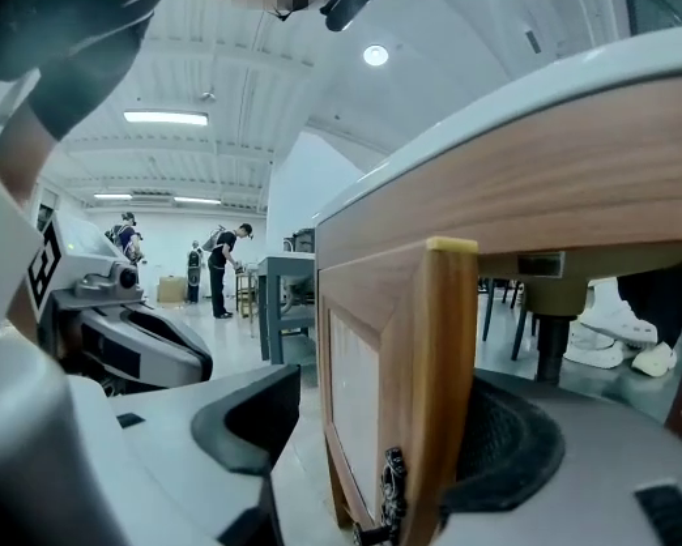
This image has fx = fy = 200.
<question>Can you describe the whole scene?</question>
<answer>Grey and black gripper parts fill the lower part of the view, with a wood-framed panel under a white-topped piece of furniture between the jaws. In the background, a few people stand in a large white room, one of them leaning over a small table. On the right, pale shoes can be seen beneath the furniture.</answer>
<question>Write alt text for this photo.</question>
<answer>A wide-angle view past gripper jaws to a wooden panel with an ornate dark handle, with people standing in a white room behind.</answer>
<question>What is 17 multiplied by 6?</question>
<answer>102</answer>
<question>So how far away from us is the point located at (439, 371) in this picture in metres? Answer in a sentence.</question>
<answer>Seen from the camera, the point located at (439, 371) lies at a depth of 0.05 m.</answer>
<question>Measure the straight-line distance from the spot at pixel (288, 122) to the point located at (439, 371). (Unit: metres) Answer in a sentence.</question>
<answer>The direct distance between the spot at pixel (288, 122) and the point located at (439, 371) works out to 3.10 m.</answer>
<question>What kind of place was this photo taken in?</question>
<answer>It is a bright indoor workspace with white walls, a pale shiny floor and ceiling lights.</answer>
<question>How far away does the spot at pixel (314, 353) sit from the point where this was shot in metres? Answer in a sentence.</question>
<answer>Looking through the camera, the spot at pixel (314, 353) is about 1.18 m away.</answer>
